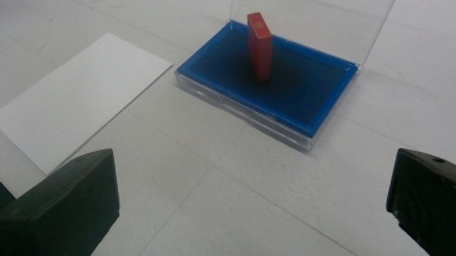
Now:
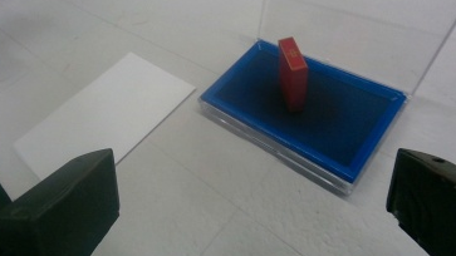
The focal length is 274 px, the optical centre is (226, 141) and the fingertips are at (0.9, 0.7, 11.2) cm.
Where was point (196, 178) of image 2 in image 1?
[174, 142]
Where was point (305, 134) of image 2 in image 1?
[272, 100]
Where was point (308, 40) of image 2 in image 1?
[275, 22]
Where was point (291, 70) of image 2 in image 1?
[258, 39]
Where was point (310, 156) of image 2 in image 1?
[277, 117]
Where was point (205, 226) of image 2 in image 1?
[182, 182]
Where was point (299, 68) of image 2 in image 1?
[265, 37]
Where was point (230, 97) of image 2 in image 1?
[205, 70]
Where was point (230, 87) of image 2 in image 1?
[204, 61]
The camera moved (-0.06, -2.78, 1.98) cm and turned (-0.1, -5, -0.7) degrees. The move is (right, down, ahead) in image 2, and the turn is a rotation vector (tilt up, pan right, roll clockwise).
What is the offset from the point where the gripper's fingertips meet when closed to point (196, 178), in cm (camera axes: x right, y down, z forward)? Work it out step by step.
In image 1: (174, 142)
Lens distortion: small
Without the rotation = (174, 142) rotated by (0.1, 5, 0.7) degrees = (198, 141)
Parallax in y = 141 - 178 = -37 px
Pixels from centre = 141 - 141 = 0 px
Depth = (focal length * move down - pixels from centre * move ahead) / parallax = (274 * (-2.78) - 0 * 1.98) / (-37) = (-761.72 - 0) / (-37) = -761.72 / (-37) = 20.6 cm
Right of the camera = (x - centre x) * depth / focal length = (196 - 226) * 20.6 / 274 = -2.3 cm
Down from the camera = (y - centre y) * depth / focal length = (178 - 141) * 20.6 / 274 = 2.8 cm
From the fingertips = (right, down, depth) - fingertips = (-2.3, 2.8, 20.6) - (0.9, 0.7, 11.2) = (-3.2, 2.1, 9.4) cm
Between the fingers? no
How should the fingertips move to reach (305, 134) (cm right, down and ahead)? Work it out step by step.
In image 1: (272, 100)
Lens distortion: small
Without the rotation = (272, 100) rotated by (0.1, 5, 0.7) degrees = (298, 99)
Parallax in y = 99 - 134 = -35 px
Pixels from centre = 99 - 141 = -42 px
Depth = (focal length * move down - pixels from centre * move ahead) / parallax = (274 * (-2.78) - (-42) * 1.98) / (-35) = (-761.72 - (-83.16)) / (-35) = -678.56 / (-35) = 19.4 cm
Right of the camera = (x - centre x) * depth / focal length = (305 - 226) * 19.4 / 274 = 5.6 cm
Down from the camera = (y - centre y) * depth / focal length = (134 - 141) * 19.4 / 274 = -0.5 cm
From the fingertips = (right, down, depth) - fingertips = (5.6, -0.5, 19.4) - (0.9, 0.7, 11.2) = (4.7, -1.2, 8.2) cm
Between the fingers? no
